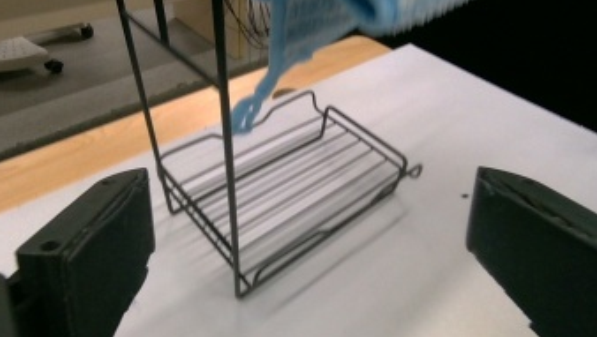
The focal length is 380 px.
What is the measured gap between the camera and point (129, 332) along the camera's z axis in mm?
267

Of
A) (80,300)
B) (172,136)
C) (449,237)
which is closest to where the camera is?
(80,300)

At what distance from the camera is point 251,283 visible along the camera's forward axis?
0.31m

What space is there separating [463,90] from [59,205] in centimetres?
53.3

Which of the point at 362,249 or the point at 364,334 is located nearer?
the point at 364,334

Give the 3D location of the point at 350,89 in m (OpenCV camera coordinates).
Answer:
(0.072, -0.111, 0.541)

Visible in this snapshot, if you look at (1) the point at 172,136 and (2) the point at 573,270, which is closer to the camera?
(2) the point at 573,270

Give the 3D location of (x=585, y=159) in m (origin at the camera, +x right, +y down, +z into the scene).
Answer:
(0.337, -0.011, 0.476)

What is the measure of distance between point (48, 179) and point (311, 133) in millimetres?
293

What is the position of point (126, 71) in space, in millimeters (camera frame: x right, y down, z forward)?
(-748, -422, 1603)

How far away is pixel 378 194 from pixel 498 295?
0.434 ft

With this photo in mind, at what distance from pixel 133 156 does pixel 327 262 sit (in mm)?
248

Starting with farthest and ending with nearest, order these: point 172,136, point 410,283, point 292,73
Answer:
point 292,73 > point 172,136 > point 410,283

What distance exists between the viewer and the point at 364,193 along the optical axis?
39.6cm

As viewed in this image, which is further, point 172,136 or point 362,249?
point 172,136

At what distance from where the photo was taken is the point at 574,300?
0.07m

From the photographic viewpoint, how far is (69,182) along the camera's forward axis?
0.38m

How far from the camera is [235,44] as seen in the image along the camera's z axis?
1749 mm

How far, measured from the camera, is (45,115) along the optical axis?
133.6cm

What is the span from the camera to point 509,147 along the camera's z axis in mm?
479

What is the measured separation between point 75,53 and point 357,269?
1.81 meters

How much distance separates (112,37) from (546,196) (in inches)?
81.82

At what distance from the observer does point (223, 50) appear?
0.15m
